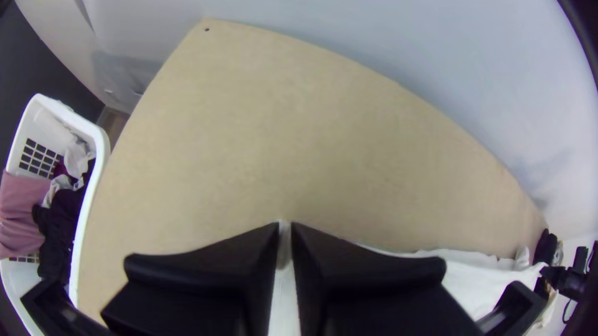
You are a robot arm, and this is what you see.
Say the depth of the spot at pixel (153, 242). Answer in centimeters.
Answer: approximately 18cm
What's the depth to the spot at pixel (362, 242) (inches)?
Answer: approximately 8in
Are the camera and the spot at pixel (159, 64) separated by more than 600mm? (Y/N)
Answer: N
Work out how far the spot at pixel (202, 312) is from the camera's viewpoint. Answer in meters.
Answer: approximately 0.03m
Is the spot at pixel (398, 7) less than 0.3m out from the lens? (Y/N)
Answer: Y
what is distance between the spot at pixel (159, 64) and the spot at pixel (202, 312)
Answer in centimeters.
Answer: approximately 53cm
